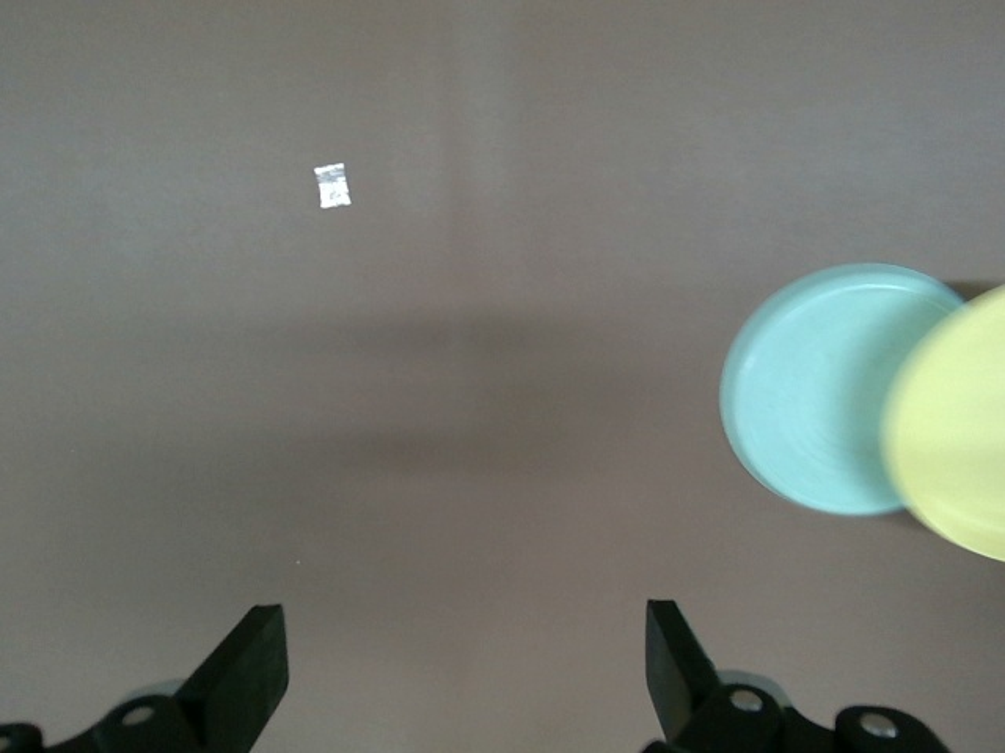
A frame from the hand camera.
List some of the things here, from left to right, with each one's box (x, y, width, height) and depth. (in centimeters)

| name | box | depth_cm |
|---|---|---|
| small white sticker | [314, 163, 36, 46] | 44.9 |
| light blue plate | [721, 264, 242, 251] | 41.1 |
| yellow plate | [883, 287, 122, 273] | 40.3 |

